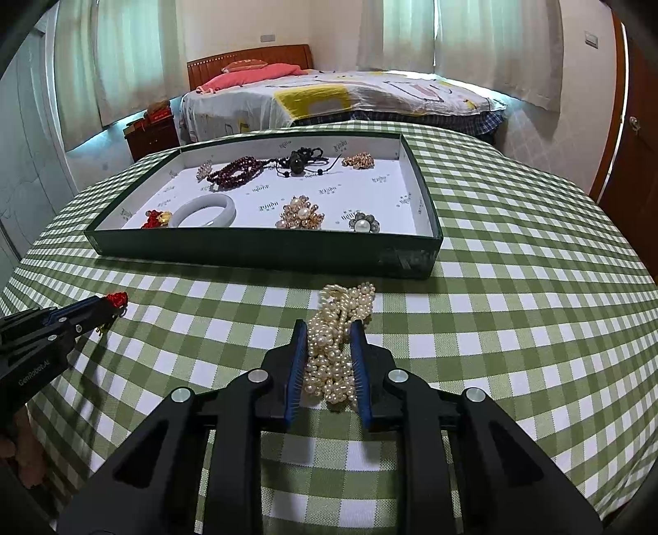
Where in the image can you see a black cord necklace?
(302, 160)

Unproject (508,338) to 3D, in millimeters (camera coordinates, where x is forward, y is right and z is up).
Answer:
(120, 107, -44)

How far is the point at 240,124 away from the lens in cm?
70.8

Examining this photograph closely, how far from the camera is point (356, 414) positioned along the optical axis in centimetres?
10.1

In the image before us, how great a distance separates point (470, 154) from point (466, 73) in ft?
4.65

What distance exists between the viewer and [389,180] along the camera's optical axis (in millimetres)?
254

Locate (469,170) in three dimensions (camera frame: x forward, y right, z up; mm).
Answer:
(287, 189, 127)

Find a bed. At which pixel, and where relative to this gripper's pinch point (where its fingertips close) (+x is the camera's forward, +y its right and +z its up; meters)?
(337,98), offset (0.448, 0.021, 0.484)

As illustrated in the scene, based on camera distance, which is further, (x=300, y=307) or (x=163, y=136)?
(x=163, y=136)

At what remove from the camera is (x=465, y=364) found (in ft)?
0.37

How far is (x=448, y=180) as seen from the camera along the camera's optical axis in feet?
0.86

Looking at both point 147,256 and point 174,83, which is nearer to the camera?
point 147,256

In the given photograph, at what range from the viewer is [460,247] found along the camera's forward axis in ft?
0.59

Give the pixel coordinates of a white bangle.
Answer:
(205, 210)

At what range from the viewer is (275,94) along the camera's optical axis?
509 mm

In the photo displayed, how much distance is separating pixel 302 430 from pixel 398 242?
10.8 centimetres

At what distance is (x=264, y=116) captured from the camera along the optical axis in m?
0.56

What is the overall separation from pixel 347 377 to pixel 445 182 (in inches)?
9.56

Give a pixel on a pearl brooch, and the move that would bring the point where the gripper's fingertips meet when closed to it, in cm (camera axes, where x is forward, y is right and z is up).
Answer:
[364, 224], offset (4.8, 2.4, 6.5)

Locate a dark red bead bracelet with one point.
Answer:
(236,170)

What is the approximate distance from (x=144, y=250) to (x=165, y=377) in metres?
0.12

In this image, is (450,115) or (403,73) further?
(403,73)
